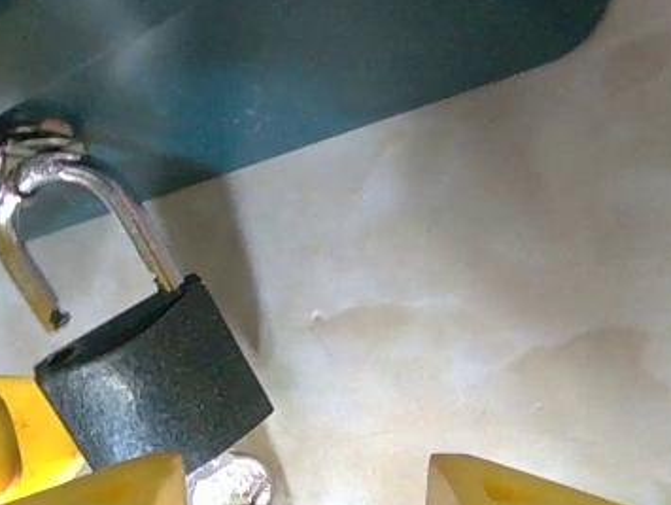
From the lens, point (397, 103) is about 118 mm away.
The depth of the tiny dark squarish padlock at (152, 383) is 122 mm.
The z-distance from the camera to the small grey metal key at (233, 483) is 147 mm.
